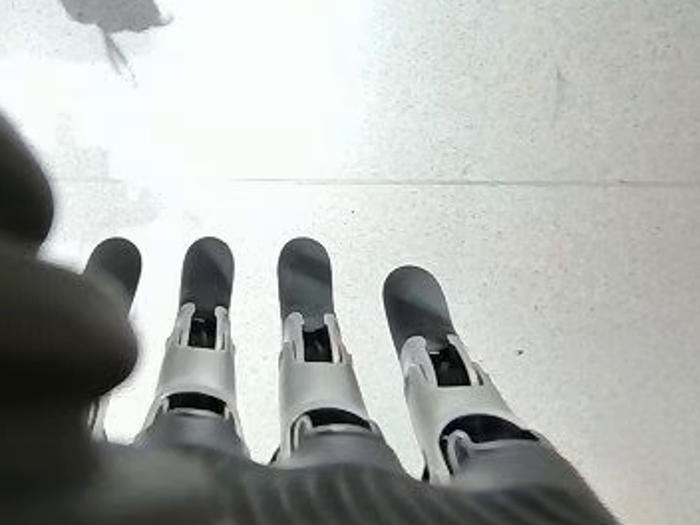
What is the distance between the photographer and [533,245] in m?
0.65

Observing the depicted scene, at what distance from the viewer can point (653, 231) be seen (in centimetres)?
67.3

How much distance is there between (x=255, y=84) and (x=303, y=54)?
0.161 feet

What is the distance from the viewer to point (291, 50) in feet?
1.73

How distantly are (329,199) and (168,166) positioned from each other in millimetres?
159

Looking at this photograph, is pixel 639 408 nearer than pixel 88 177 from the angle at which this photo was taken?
No

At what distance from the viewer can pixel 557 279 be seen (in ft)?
2.20

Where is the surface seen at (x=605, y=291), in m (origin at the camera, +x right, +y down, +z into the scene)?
(0.249, 0.028, 0.687)

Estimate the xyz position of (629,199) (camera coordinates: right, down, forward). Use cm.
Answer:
(25.9, -6.1, 65.5)

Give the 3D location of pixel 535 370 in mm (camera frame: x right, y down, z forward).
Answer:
(190, 115, 705)

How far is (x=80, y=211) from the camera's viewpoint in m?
0.52

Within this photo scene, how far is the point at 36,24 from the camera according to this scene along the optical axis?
0.46 m

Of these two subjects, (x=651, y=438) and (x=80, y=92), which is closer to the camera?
(x=80, y=92)

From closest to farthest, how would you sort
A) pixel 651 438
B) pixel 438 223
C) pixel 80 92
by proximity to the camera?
pixel 80 92 < pixel 438 223 < pixel 651 438

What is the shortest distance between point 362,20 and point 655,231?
0.36 metres

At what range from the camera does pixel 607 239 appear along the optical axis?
0.67 m

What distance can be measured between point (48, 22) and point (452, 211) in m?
0.41

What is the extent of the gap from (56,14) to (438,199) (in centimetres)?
39.2

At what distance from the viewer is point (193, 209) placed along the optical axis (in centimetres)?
55.3

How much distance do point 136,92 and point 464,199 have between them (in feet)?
1.08

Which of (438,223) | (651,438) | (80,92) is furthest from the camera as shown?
(651,438)

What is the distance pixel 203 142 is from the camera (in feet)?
1.75

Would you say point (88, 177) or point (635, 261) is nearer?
point (88, 177)
